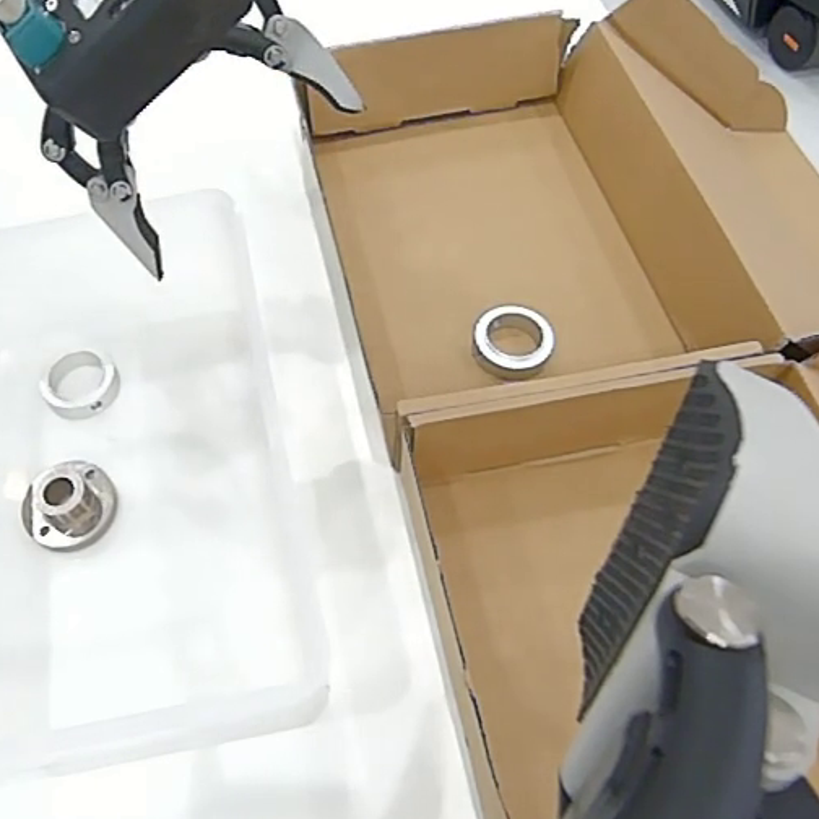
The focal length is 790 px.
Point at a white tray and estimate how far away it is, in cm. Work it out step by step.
Position in the image: (184, 631)
Opposite edges: (54, 222), (150, 754)
Size in the image = √((150 - 54)² + (754 - 222)²) = 541 px
Actual size ≈ 31.6 cm
Distance = focal length × actual size / size in the image = 790 × 31.6 / 541 = 46.1 cm
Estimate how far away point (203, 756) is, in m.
0.40
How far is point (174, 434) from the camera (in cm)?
49.3
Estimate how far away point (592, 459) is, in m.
0.46
